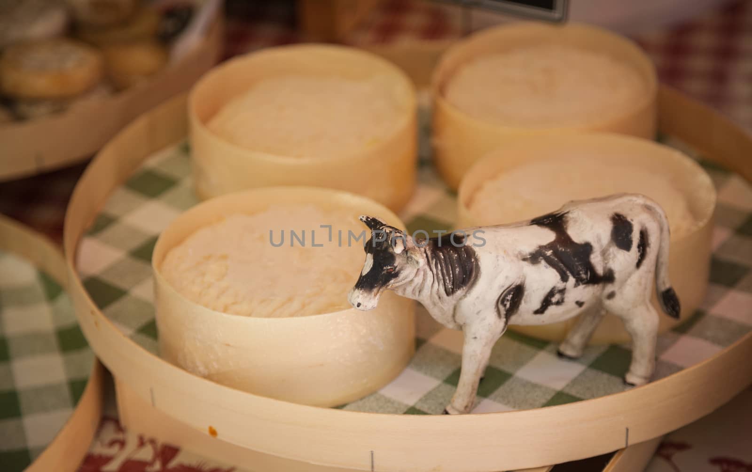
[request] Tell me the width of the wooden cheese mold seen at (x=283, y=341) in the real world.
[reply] 0.118 m
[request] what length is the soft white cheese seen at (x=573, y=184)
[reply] 0.099 m
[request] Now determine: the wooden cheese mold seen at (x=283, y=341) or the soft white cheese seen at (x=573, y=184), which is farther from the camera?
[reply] The soft white cheese
